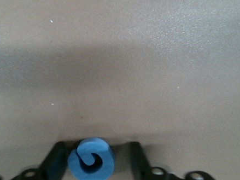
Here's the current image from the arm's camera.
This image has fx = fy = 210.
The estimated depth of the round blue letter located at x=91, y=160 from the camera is 5.8 inches.
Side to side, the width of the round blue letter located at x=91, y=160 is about 1.2 inches.
